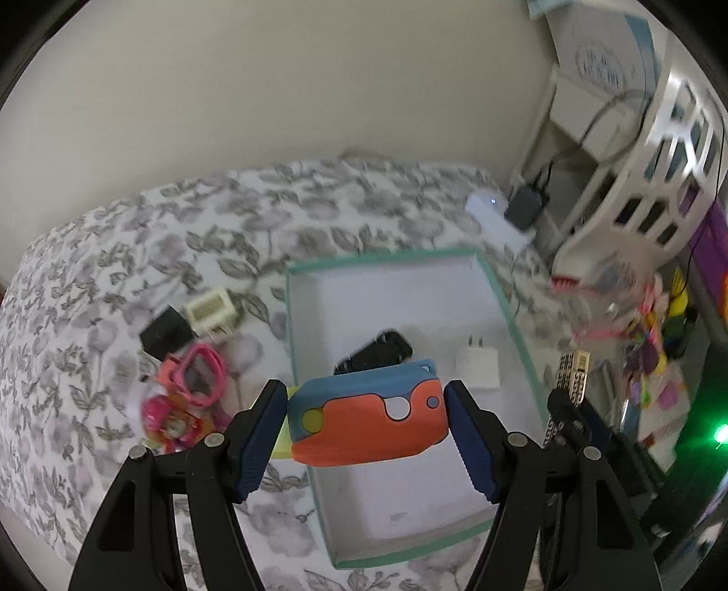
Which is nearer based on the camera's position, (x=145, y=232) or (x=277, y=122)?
(x=145, y=232)

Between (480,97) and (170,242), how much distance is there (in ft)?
1.911

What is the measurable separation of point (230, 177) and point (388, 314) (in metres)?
0.372

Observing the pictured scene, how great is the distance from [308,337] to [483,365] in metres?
0.175

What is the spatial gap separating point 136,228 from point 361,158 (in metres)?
0.425

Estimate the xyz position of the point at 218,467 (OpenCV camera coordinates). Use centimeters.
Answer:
(-4.2, 4.5, 6.4)

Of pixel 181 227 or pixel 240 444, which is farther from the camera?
pixel 181 227

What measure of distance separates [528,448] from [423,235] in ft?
1.092

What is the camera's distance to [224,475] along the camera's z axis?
2.50 inches

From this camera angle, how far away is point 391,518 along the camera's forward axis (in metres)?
0.197

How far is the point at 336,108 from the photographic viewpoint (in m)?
0.386

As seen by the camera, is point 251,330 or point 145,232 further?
point 145,232

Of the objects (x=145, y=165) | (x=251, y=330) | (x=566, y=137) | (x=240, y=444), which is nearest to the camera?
(x=240, y=444)

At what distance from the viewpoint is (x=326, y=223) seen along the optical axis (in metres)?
0.362

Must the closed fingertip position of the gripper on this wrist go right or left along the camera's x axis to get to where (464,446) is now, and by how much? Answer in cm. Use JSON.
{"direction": "right", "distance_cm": 3.7}

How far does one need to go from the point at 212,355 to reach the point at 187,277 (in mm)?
130

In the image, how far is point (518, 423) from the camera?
0.244 meters

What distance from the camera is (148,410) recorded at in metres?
0.167

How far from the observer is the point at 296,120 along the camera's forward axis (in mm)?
393

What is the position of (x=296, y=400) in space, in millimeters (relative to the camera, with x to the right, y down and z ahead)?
(-29, 38, 117)

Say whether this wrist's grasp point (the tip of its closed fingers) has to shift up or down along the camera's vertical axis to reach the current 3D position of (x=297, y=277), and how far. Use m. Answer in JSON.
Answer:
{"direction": "up", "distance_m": 0.074}

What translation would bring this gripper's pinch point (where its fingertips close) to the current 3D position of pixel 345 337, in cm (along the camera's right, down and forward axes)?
(-1.8, -1.0, 15.2)

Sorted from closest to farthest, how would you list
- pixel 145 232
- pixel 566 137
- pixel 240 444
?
pixel 240 444, pixel 145 232, pixel 566 137

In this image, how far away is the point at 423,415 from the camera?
0.109m

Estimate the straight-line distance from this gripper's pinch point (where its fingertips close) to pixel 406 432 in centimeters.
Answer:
3.3

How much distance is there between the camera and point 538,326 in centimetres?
30.8

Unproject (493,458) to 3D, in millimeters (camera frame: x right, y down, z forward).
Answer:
(38, 43, 68)
